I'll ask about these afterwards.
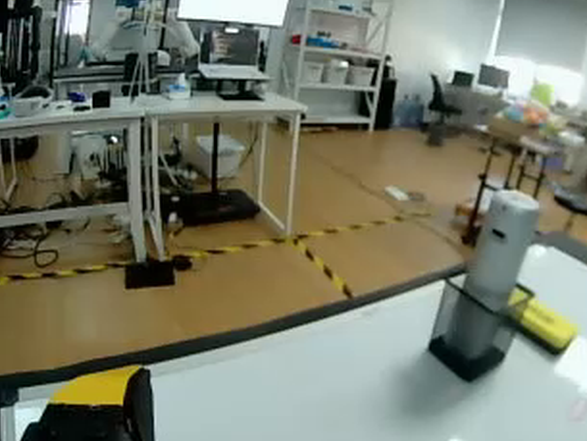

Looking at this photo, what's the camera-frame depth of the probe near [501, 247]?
About 34 cm
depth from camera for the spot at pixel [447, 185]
About 340 cm
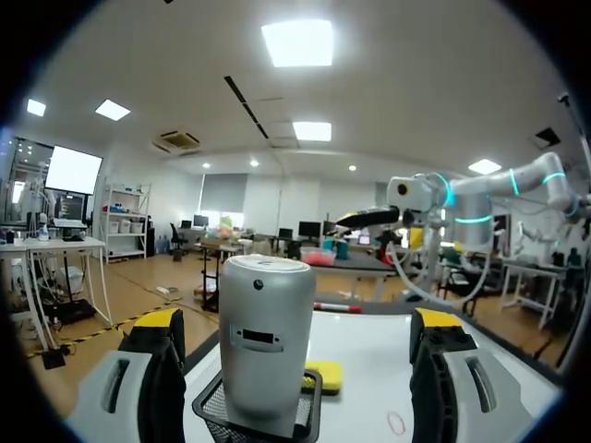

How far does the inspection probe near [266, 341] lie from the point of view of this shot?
About 7 cm
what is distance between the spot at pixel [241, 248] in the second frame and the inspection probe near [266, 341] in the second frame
About 198 cm
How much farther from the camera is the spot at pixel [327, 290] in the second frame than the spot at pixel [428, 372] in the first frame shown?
268 cm
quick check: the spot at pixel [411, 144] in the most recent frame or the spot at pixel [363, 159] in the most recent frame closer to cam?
The spot at pixel [411, 144] in the most recent frame
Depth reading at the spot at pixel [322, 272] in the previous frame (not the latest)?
About 203 cm
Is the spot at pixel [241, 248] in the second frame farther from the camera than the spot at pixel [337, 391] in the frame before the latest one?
Yes
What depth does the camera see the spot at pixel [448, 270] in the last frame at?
About 207 cm
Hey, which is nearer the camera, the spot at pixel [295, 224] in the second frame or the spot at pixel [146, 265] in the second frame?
The spot at pixel [146, 265] in the second frame
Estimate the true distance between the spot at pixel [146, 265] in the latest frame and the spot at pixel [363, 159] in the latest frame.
About 492 cm
